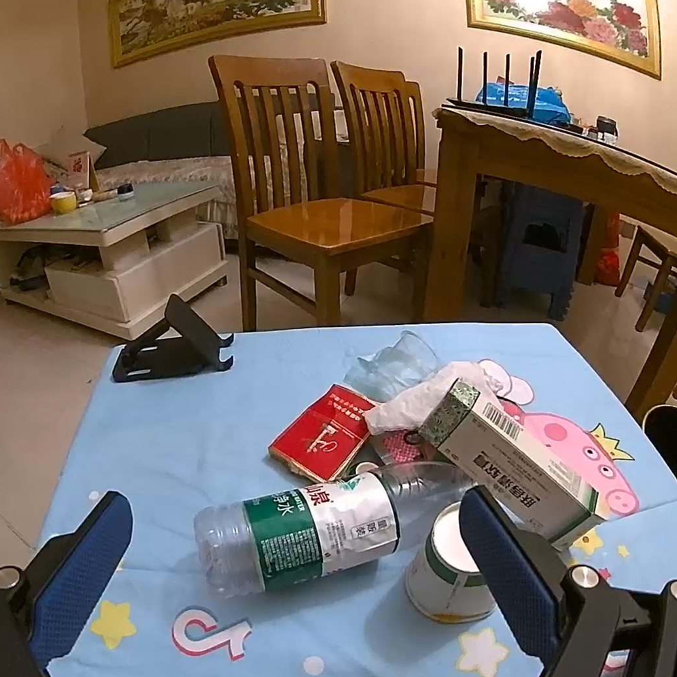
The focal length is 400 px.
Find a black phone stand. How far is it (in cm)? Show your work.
Pixel: (150, 356)
Opposite edges: (167, 302), (174, 377)
Size in the image = √((174 - 167)² + (377 - 302)²) = 75 px
Real size ≈ 8.8 cm
Depth = focal length · real size / size in the image = 400 · 8.8 / 75 = 46.9 cm
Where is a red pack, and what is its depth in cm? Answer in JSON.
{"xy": [321, 442], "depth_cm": 34.6}
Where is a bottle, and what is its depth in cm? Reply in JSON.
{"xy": [281, 539], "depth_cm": 22.9}
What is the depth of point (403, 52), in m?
1.684
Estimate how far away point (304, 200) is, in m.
1.254
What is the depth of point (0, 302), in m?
1.845
